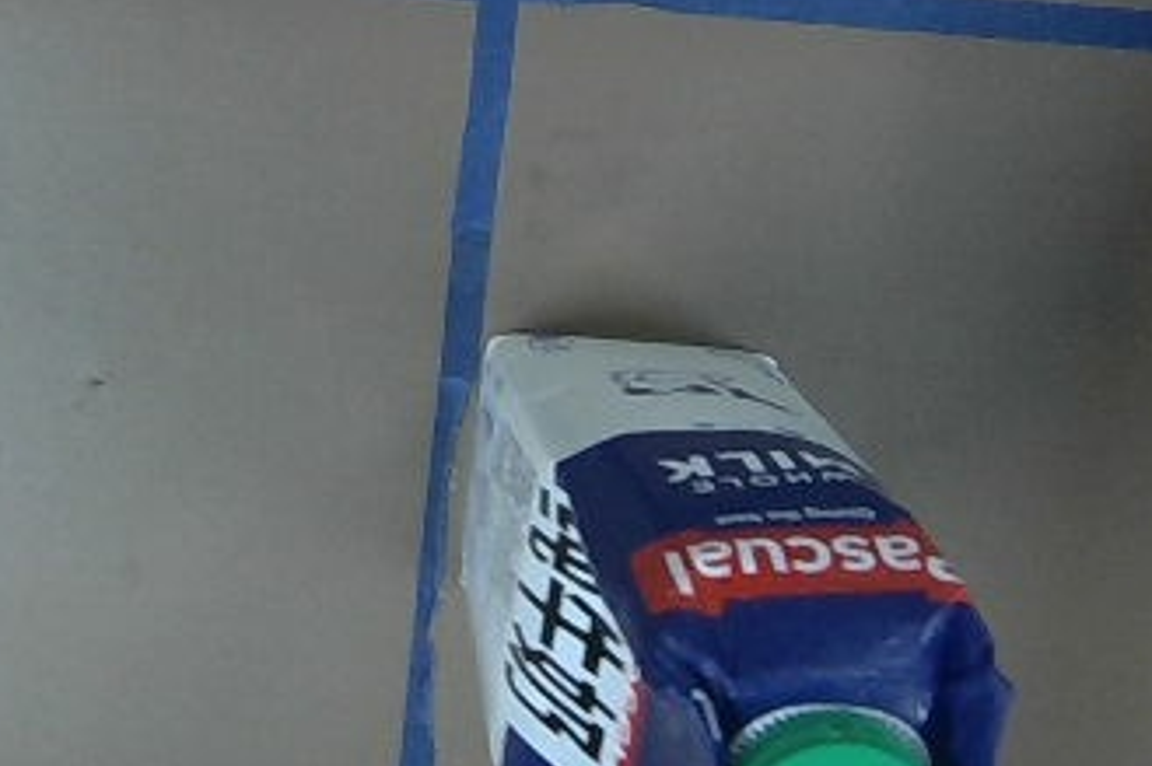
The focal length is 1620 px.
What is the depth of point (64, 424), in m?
0.42
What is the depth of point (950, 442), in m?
0.43
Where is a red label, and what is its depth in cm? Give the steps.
Position in the image: (712, 571)
Opposite edges: (635, 576), (942, 558)
Apparent span = √((942 − 635)² + (576 − 558)²) = 308 px
Physical span ≈ 5.0 cm
Depth = focal length × physical span / apparent span = 1620 × 5.0 / 308 = 26.3 cm
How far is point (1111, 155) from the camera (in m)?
0.41
